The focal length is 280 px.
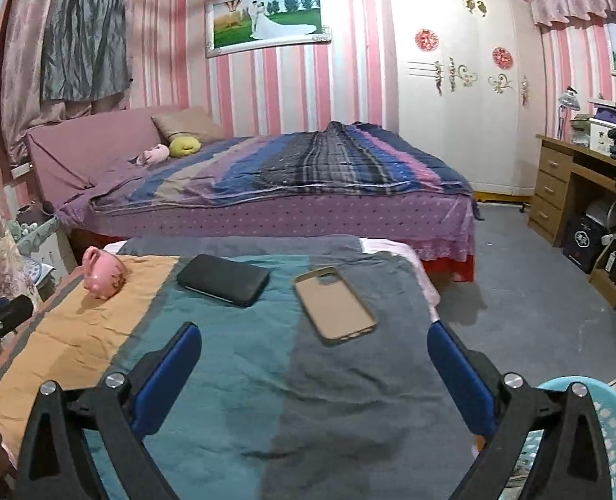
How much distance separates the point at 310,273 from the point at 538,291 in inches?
52.02

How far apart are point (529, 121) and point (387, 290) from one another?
8.740 feet

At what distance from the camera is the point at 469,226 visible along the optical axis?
0.885 meters

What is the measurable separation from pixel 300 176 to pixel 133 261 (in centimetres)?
67.5

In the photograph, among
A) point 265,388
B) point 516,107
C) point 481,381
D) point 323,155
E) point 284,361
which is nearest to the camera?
point 481,381

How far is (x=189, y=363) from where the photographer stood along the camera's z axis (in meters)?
0.100

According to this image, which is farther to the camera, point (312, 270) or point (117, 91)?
point (117, 91)

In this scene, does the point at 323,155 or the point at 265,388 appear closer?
the point at 265,388

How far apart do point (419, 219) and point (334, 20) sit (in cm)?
247.3

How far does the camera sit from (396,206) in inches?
36.09

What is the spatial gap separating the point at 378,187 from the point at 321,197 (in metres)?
0.201

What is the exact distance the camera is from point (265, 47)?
7.466ft

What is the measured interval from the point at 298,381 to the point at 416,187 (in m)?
0.820

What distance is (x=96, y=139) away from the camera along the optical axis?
1.478m

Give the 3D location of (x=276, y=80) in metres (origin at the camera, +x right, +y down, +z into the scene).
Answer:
(-0.331, -1.733, 2.455)

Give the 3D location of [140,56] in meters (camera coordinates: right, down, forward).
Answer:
(-1.659, -1.872, 1.846)

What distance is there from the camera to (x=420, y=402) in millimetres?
232

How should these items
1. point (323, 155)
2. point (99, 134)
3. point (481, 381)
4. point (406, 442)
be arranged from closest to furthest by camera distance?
point (481, 381), point (406, 442), point (323, 155), point (99, 134)

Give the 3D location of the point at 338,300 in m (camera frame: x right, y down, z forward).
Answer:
(0.042, 0.071, 0.385)

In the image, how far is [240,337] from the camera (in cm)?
33.9

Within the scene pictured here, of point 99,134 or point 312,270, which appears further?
point 99,134

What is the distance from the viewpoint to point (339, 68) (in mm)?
2330

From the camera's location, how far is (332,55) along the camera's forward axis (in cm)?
226.6
